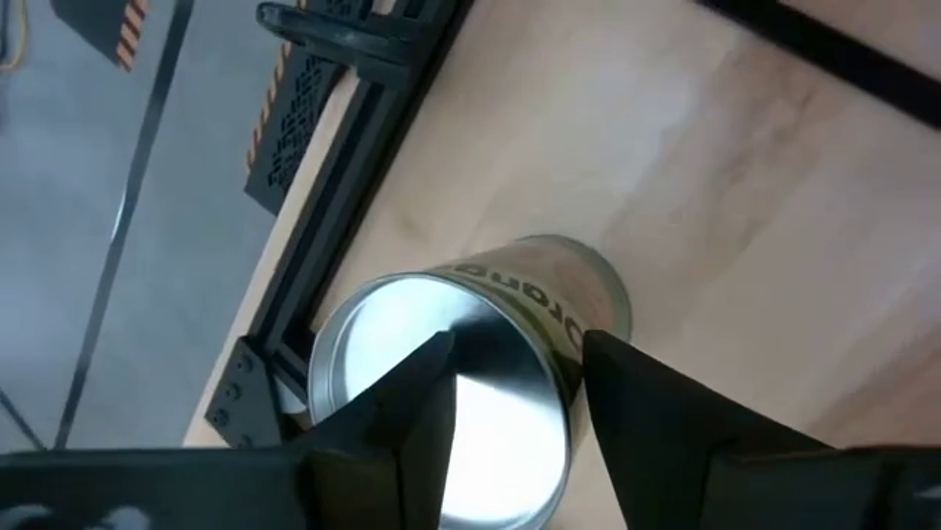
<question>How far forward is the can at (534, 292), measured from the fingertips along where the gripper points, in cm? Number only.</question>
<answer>1.3</answer>
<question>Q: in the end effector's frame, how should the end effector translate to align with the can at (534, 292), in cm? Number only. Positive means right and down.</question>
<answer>(0.4, -1.0)</answer>
